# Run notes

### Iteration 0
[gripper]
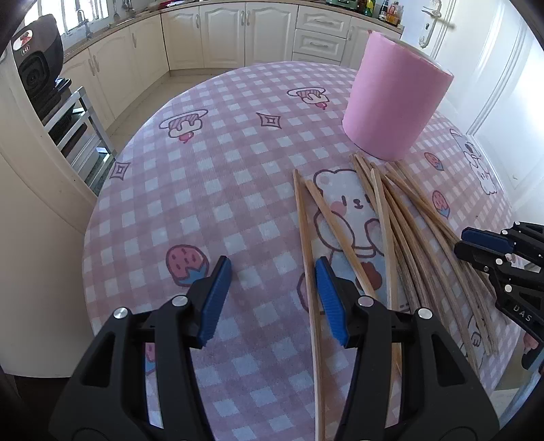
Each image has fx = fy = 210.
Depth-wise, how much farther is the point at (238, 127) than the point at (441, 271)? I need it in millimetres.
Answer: 64

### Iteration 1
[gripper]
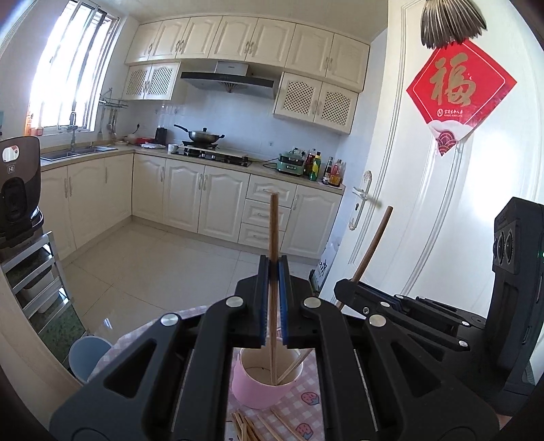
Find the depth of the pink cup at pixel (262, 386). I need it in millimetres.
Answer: 167
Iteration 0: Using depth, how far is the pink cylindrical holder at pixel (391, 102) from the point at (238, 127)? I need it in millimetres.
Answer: 139

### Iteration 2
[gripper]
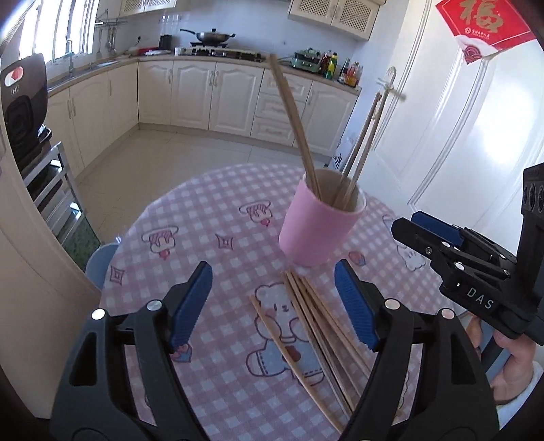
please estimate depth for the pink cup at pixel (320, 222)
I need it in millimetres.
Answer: 218
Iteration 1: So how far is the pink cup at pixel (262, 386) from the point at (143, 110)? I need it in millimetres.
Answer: 2858

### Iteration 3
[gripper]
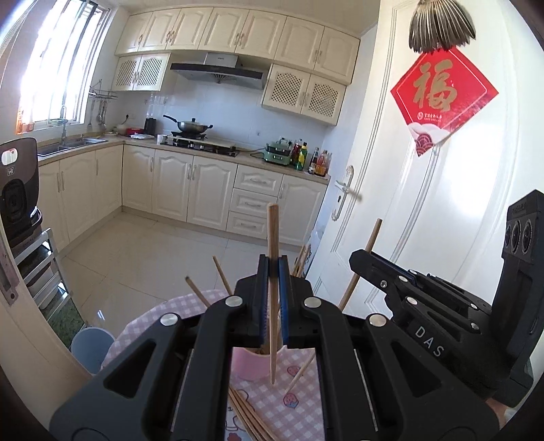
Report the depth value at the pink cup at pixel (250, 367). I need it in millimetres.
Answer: 249
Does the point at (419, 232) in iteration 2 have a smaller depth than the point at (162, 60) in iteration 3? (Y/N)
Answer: Y.
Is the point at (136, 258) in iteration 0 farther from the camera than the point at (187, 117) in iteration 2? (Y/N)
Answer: N.
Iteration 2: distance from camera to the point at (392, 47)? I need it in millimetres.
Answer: 979
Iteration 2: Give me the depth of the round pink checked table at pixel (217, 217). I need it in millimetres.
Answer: 302
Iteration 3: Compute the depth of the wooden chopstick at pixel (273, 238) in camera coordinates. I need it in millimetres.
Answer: 126
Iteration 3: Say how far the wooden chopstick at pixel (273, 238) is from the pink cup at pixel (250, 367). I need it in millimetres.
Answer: 255
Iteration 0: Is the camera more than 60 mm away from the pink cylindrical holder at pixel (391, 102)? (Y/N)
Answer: Y.
